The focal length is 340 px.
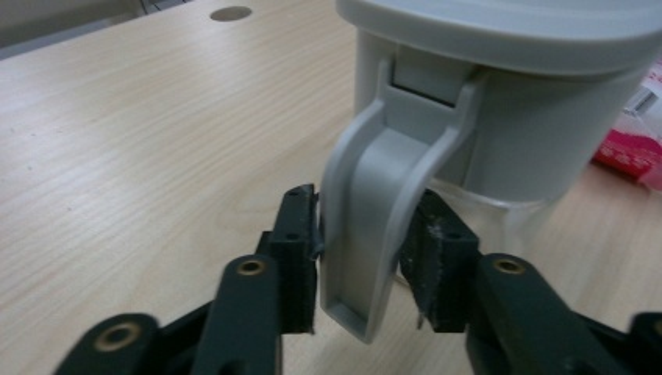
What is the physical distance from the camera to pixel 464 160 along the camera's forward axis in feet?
0.256

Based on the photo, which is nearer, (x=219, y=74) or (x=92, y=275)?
(x=92, y=275)

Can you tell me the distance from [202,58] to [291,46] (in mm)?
84

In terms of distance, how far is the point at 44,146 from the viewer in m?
0.225

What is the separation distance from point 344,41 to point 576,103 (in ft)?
0.953

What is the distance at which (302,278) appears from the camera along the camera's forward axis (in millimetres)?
75

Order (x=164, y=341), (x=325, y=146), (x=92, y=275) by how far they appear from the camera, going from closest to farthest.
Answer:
1. (x=164, y=341)
2. (x=92, y=275)
3. (x=325, y=146)

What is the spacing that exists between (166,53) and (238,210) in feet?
0.740

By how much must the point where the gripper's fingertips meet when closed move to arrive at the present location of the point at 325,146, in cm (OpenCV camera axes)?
(-1.3, -3.4, 10.4)

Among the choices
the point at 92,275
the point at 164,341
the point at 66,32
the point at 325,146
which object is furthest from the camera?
the point at 66,32

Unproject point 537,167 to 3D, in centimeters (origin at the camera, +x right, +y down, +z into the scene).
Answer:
(5.1, -0.5, 8.3)

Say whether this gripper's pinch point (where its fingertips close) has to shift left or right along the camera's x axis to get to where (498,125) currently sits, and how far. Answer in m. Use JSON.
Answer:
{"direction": "right", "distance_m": 0.026}

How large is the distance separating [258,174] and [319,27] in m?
0.228

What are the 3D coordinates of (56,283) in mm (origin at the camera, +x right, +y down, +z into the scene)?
(-125, 43, 153)

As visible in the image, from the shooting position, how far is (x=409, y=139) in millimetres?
75

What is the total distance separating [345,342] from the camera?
13.2cm

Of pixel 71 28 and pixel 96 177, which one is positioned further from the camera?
pixel 71 28

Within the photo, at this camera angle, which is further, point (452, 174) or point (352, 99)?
point (352, 99)

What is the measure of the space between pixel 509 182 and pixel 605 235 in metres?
0.120

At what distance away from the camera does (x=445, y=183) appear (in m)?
0.080

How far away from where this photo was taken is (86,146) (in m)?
0.224

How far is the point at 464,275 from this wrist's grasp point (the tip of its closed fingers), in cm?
4.5

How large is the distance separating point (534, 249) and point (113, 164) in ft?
0.792

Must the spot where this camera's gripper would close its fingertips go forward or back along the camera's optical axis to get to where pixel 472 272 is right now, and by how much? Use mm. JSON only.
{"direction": "back", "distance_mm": 39}

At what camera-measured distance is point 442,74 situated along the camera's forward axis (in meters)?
0.062

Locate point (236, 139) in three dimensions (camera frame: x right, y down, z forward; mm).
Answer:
(-62, -32, 224)

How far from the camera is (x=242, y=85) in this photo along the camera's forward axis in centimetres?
27.5
